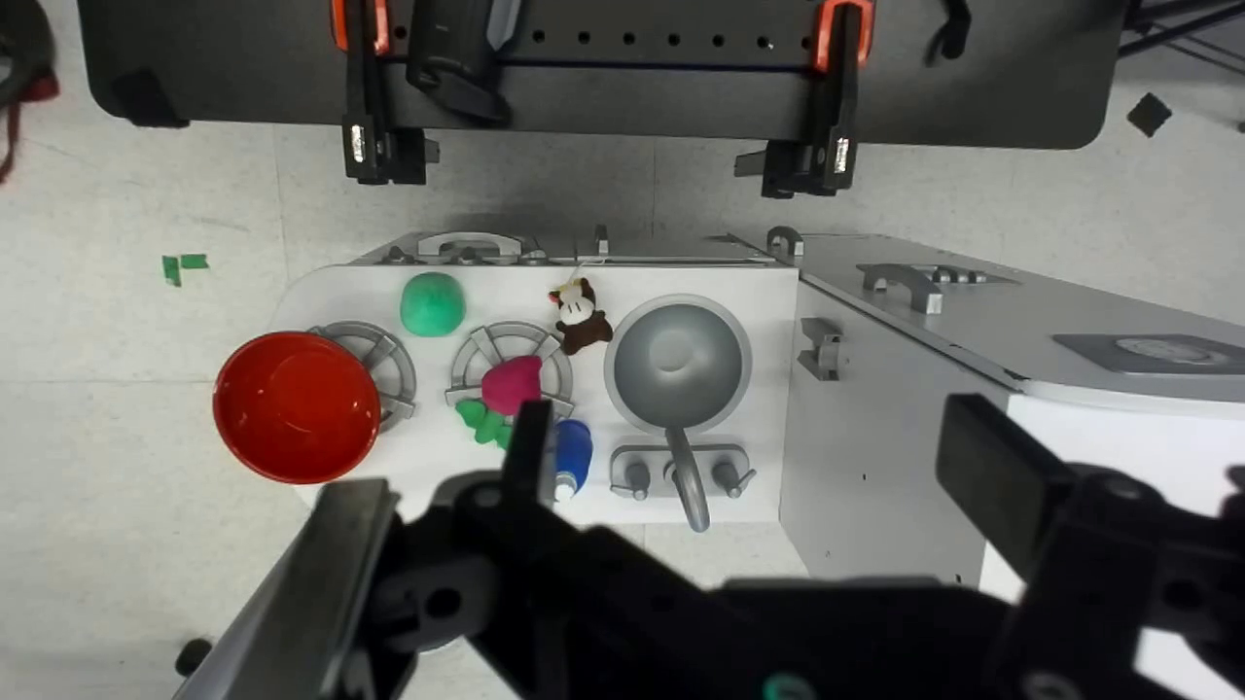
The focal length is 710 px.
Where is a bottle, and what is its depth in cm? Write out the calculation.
Position in the image: (574, 454)
Opposite edges: (572, 496), (574, 420)
Size in pixels = sqrt((574 - 572)^2 + (496 - 420)^2) = 76 px
Physical size: about 8.3 cm
Depth = focal length * physical size / size in pixels = 710 * 8.3 / 76 = 77.5 cm
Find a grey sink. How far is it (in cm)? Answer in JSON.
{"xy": [679, 366], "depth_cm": 81.4}
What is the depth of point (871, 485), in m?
0.59
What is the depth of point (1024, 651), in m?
0.07
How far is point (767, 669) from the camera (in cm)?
7.1
